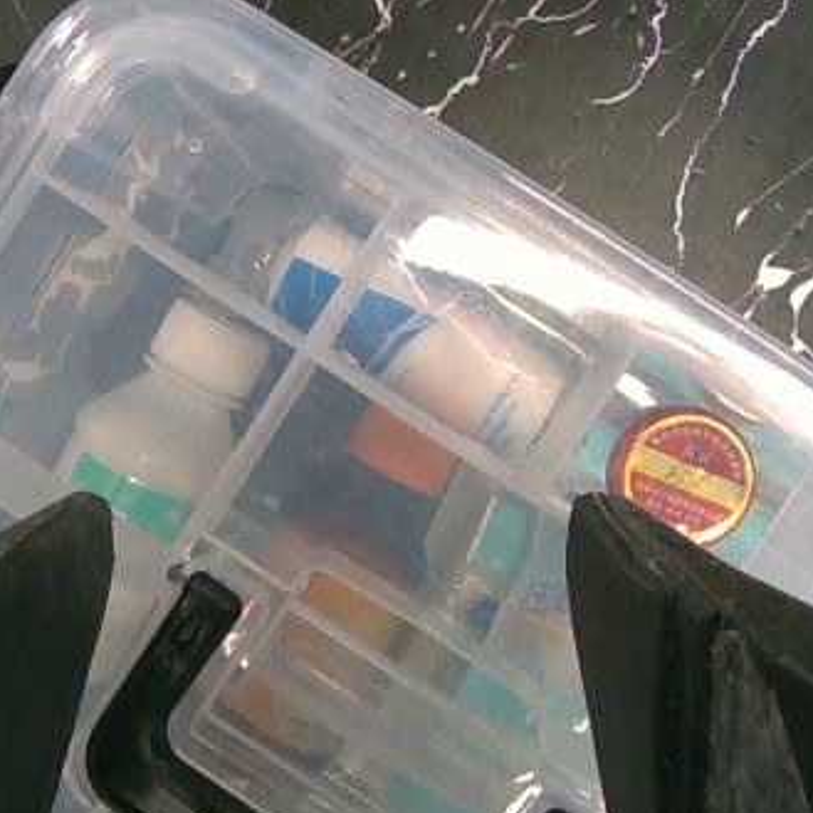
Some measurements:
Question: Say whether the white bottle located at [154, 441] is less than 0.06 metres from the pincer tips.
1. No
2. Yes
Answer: 2

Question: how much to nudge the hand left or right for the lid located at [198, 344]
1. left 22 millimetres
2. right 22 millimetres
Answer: 1

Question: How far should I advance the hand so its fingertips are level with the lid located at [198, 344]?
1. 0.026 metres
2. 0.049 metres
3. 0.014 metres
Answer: 1

